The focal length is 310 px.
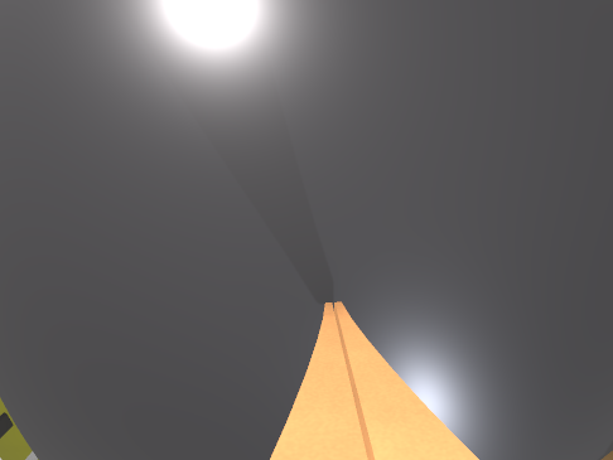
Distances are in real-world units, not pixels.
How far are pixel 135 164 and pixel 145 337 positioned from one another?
7.3cm

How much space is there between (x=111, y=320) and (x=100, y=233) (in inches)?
1.59

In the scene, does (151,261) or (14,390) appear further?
(14,390)

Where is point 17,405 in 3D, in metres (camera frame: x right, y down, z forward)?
(-0.250, 0.151, 0.150)

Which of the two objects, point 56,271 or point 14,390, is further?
point 14,390

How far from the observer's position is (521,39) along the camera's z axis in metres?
0.08

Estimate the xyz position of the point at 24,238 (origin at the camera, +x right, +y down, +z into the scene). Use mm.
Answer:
(-144, 5, 111)

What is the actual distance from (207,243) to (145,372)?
0.08 m

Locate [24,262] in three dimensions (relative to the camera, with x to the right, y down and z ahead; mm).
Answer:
(-148, 17, 114)

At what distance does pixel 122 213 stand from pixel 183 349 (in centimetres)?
6.1

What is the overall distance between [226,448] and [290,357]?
0.08 metres

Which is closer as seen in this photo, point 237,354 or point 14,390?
point 237,354

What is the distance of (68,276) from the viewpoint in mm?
113

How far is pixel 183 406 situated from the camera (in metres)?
0.12

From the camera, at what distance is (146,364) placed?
0.393 feet

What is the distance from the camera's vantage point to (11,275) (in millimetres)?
117

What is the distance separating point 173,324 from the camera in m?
0.11

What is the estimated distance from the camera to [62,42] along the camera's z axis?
89mm

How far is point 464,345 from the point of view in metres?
0.11

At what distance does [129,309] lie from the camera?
0.372 feet

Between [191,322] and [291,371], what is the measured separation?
45 millimetres
